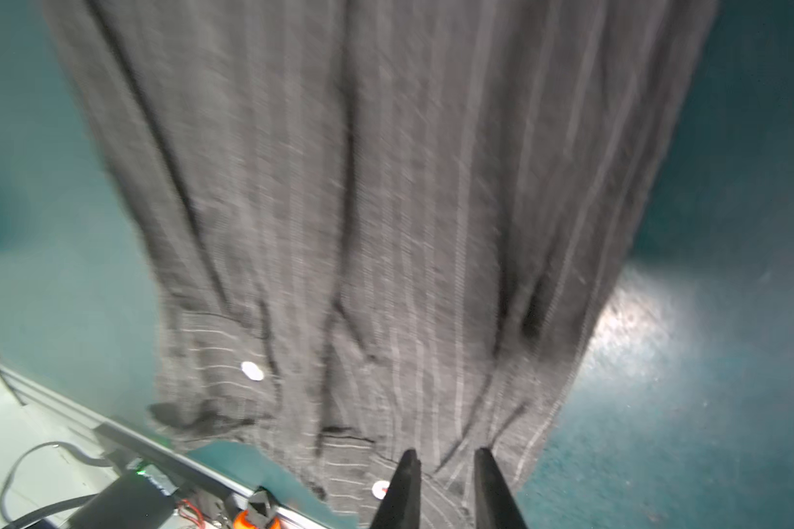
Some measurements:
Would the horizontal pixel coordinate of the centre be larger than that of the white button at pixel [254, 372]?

yes

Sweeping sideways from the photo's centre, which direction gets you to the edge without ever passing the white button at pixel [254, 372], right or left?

right

